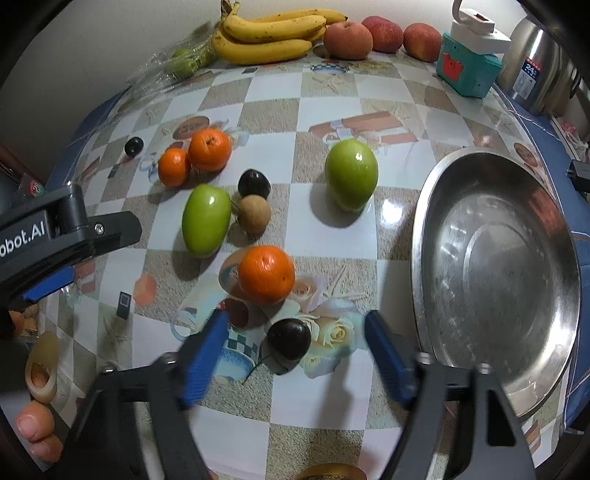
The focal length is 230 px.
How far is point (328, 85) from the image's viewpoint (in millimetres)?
212

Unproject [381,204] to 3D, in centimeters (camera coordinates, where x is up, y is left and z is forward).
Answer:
(3.8, -6.8, 16.3)

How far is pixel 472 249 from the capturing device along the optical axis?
142mm

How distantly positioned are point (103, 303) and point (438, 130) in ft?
1.304

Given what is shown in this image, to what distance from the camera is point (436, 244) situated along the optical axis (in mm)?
144

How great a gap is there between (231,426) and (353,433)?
8.9 cm

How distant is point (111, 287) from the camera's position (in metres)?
0.175

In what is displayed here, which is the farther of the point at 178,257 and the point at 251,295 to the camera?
the point at 178,257

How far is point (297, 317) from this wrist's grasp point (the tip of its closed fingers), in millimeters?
20

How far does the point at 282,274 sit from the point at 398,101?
0.230m

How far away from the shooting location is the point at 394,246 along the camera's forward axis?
0.501 feet

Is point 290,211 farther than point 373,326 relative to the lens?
Yes

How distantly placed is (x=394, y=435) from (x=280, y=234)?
176 millimetres

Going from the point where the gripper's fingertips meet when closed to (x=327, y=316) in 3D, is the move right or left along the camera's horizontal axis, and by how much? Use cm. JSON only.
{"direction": "right", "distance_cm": 2.1}

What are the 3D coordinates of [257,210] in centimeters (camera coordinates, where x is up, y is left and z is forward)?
(2.9, 2.4, 15.0)

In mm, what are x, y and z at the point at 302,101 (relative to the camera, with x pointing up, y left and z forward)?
(167, -9, 208)

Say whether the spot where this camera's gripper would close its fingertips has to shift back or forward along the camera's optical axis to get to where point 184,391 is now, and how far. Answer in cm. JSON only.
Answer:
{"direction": "back", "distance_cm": 7.0}

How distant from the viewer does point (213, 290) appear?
0.528ft

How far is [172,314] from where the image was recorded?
158 millimetres

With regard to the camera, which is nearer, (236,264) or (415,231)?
(415,231)

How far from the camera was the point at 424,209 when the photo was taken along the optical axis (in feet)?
0.406

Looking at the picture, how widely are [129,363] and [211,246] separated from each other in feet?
0.466

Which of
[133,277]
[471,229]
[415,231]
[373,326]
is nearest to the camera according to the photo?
[373,326]

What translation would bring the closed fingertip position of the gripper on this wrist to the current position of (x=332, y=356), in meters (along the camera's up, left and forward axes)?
(-0.031, -0.024, 0.008)

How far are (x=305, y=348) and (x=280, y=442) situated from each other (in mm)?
80

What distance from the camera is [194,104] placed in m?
0.238

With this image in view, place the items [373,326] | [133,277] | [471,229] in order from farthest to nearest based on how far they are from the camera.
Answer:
[133,277], [471,229], [373,326]
